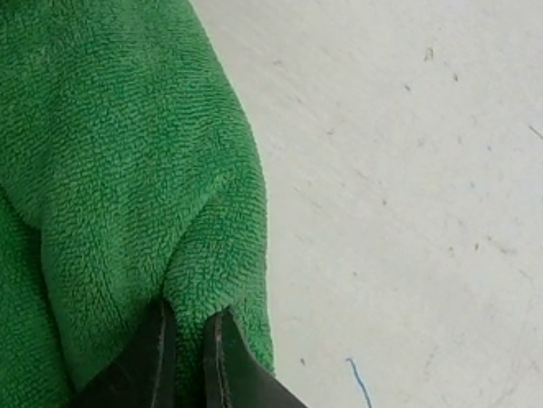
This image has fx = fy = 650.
Operator: Camera-to-spot at pixel column 481, row 349 range?
A) 444 mm
B) 247 mm
Robot: B) 247 mm
Operator: Give me the range from the camera to the spot at pixel column 140, row 4.
A) 229 mm
B) 152 mm
C) 100 mm
D) 345 mm
Robot: B) 152 mm
Operator: The spot at pixel column 401, row 340 is it farther from camera than the spot at pixel column 143, row 184?
A) No
B) Yes
Robot: B) Yes
Operator: Can you tell me which is farther away, the spot at pixel column 264, row 69 or the spot at pixel column 36, row 123?
A) the spot at pixel column 36, row 123
B) the spot at pixel column 264, row 69
Robot: B) the spot at pixel column 264, row 69
